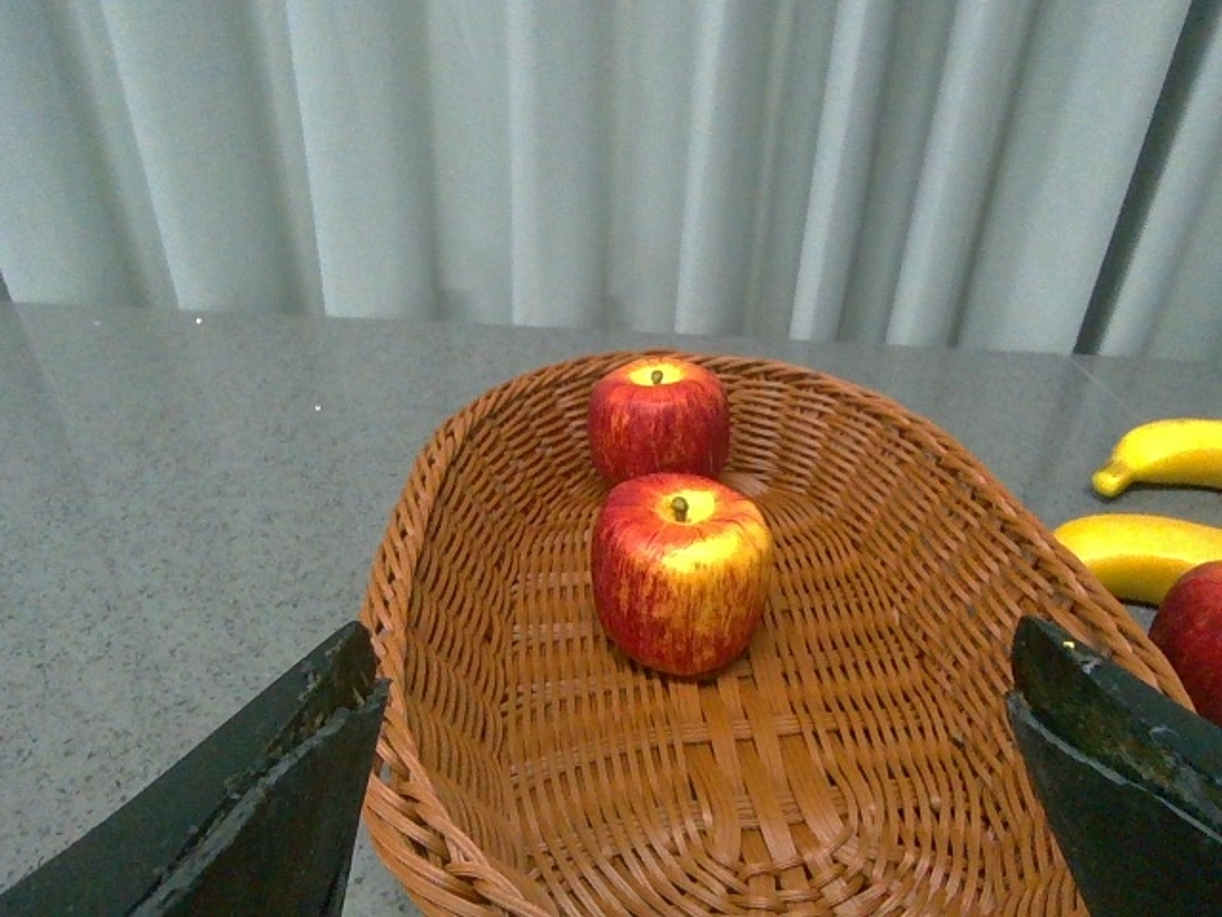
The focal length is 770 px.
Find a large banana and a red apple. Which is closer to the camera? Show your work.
Large banana: pixel (1177, 449), depth ≈ 43.5 cm
Red apple: pixel (680, 545), depth ≈ 26.6 cm
Comparison: 26.6 < 43.5
Closer to the camera: red apple
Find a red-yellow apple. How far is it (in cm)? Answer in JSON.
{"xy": [1186, 629], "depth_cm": 27.2}
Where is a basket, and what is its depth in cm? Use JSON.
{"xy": [842, 774], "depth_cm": 25.2}
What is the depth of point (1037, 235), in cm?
61.3
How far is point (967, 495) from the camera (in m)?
0.319
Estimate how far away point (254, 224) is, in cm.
66.5
